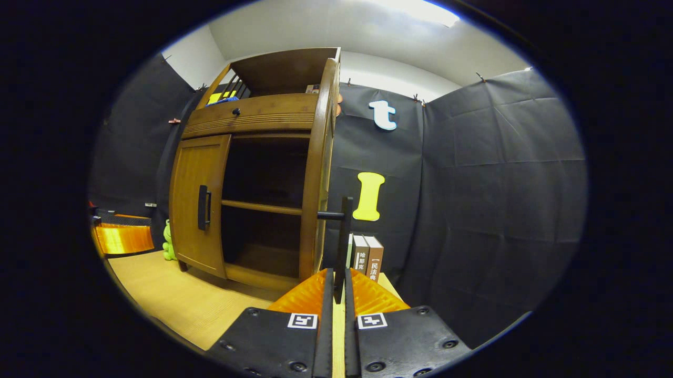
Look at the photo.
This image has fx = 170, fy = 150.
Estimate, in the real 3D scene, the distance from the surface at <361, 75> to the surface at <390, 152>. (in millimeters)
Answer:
About 1119 millimeters, straight-line.
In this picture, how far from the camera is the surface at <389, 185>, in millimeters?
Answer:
Maybe 1005 millimeters.
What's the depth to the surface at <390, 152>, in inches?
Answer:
It's about 39.6 inches away.
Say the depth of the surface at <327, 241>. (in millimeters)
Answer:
I'd estimate 962 millimeters.
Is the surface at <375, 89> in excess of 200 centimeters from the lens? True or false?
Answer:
false
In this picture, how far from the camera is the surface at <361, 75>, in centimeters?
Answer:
It's about 132.2 centimeters away.
